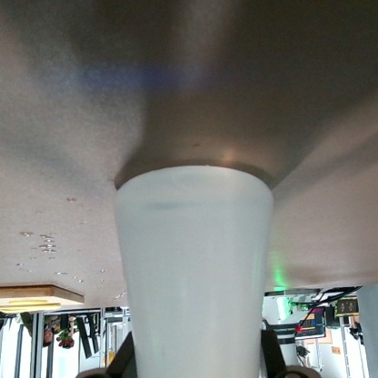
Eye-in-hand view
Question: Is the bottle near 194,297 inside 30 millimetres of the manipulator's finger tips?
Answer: no

